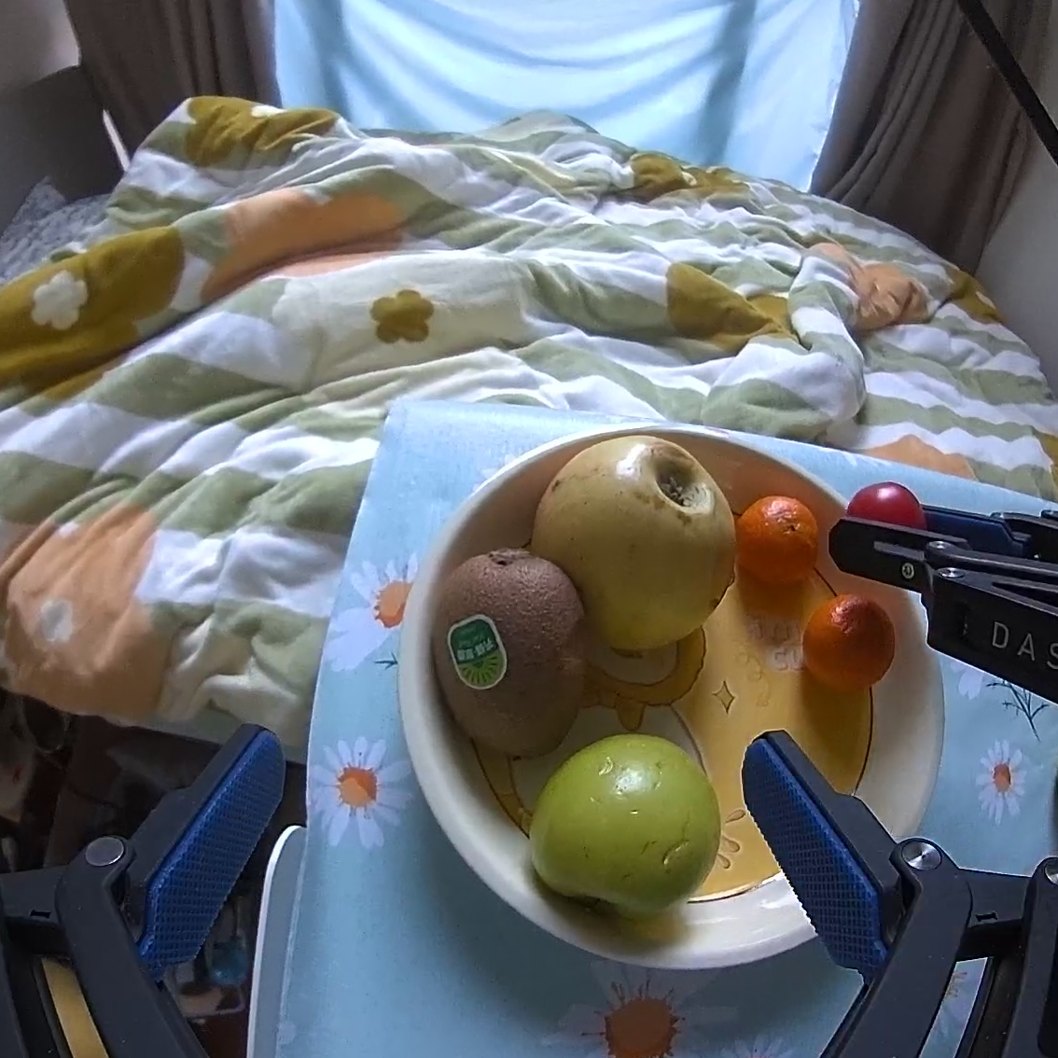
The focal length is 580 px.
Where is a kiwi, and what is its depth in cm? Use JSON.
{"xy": [511, 649], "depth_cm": 16.0}
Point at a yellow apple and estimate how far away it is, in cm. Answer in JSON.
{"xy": [637, 542], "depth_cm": 16.6}
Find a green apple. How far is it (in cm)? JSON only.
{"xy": [625, 822], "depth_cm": 13.0}
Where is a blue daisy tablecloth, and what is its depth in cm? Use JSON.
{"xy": [483, 1055], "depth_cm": 13.8}
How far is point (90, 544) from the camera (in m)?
0.44
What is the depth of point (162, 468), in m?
0.48
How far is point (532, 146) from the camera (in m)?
0.83
